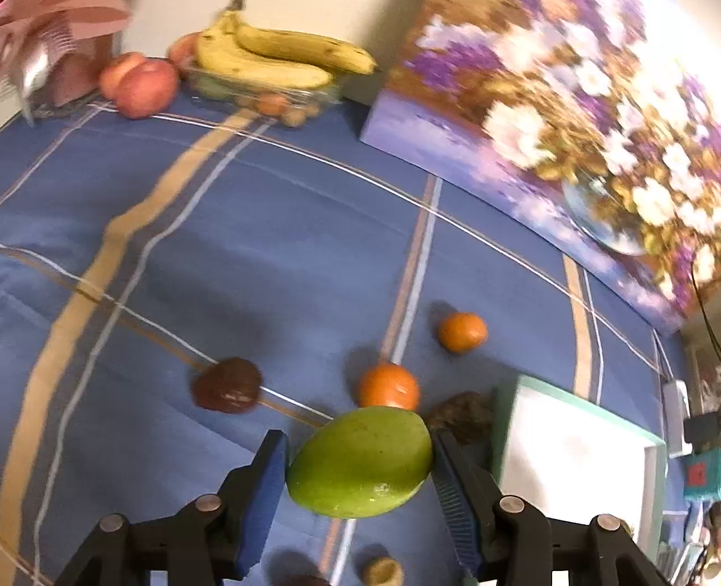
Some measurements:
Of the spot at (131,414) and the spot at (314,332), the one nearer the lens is the spot at (131,414).
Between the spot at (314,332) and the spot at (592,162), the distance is 355 millimetres.
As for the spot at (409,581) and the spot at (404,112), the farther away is the spot at (404,112).
